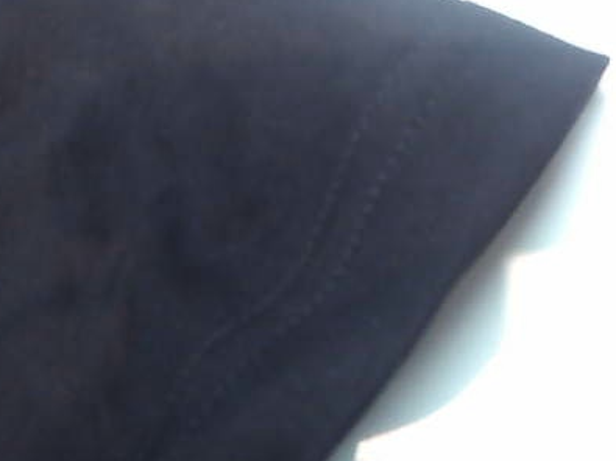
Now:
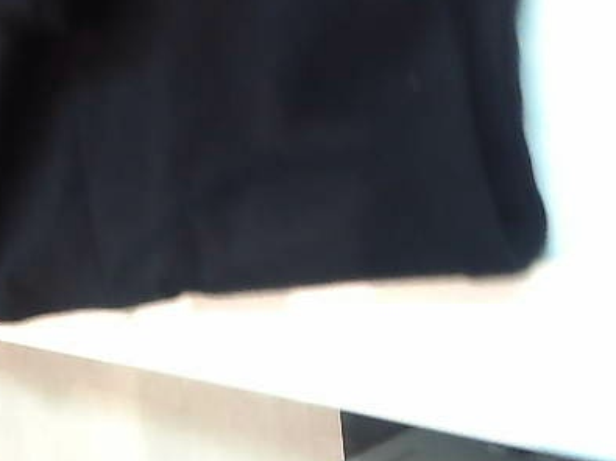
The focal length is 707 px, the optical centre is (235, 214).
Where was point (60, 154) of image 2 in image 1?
out of view
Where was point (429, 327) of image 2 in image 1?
out of view
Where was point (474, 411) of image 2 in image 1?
out of view
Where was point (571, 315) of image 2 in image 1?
out of view
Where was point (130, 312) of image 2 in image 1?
out of view
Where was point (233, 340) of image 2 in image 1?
out of view
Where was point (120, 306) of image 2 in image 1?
out of view
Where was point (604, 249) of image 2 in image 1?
out of view
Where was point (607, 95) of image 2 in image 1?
out of view
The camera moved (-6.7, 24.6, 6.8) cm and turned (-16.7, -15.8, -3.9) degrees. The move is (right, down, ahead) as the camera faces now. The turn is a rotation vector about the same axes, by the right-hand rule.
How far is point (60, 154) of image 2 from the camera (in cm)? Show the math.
Same point in image 1: out of view, so can't triangulate
Depth ≈ 20.3 cm
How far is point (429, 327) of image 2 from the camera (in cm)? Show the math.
Same point in image 1: out of view, so can't triangulate
Depth ≈ 14.1 cm
